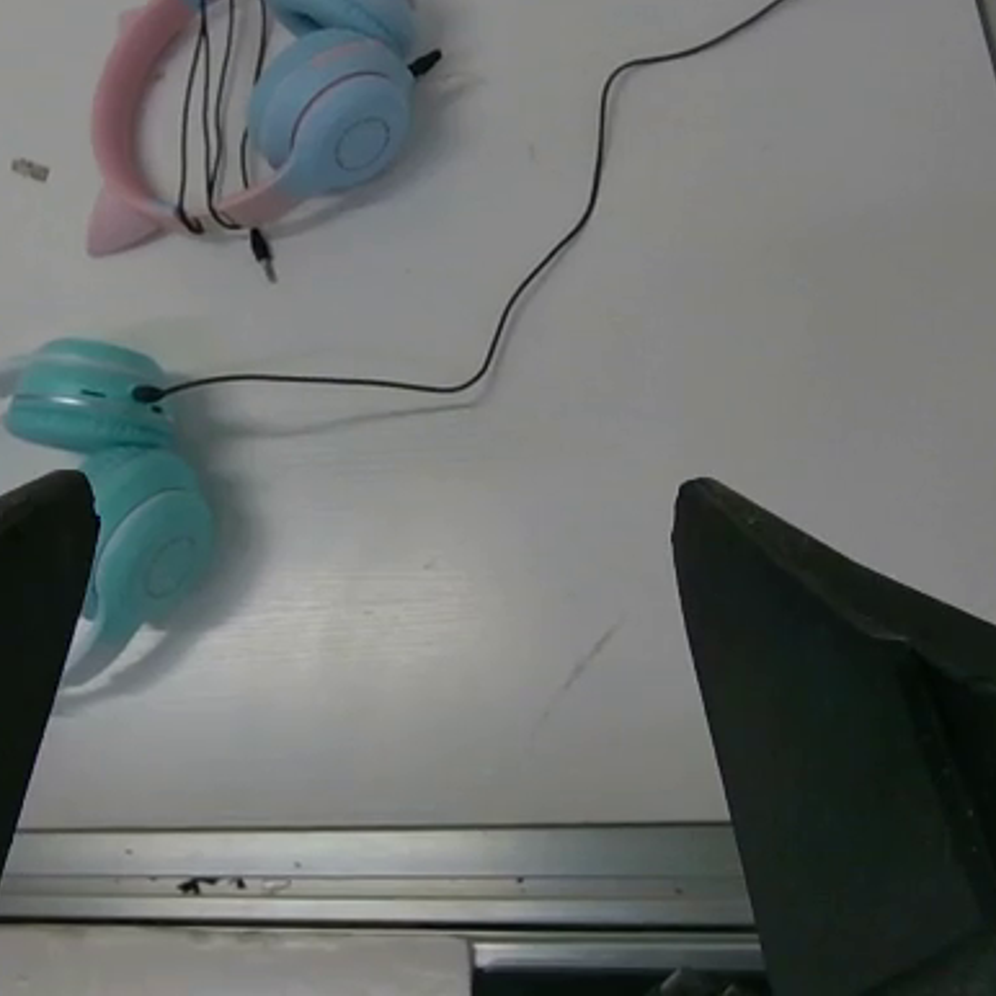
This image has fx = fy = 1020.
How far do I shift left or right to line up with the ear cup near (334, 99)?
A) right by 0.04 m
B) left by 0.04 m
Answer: B
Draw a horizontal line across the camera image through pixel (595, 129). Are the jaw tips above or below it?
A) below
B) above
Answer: A
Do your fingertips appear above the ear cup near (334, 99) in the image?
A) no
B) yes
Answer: A
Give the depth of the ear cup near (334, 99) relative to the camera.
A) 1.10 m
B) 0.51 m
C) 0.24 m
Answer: B
